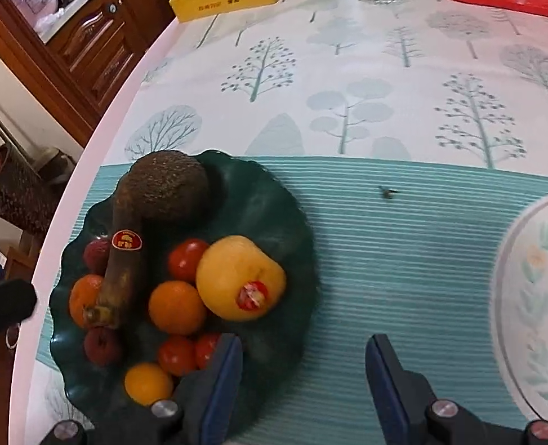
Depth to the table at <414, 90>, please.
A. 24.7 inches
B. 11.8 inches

B. 11.8 inches

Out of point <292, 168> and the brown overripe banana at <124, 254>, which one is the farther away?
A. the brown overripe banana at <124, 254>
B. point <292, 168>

B. point <292, 168>

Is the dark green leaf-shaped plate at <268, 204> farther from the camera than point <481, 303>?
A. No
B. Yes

B. Yes

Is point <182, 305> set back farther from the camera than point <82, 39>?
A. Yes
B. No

B. No

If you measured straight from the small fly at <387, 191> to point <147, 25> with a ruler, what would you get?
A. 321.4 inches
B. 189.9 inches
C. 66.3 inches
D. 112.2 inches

C. 66.3 inches

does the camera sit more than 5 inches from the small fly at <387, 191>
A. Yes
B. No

A. Yes

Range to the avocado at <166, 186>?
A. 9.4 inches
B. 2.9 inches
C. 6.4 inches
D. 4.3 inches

A. 9.4 inches

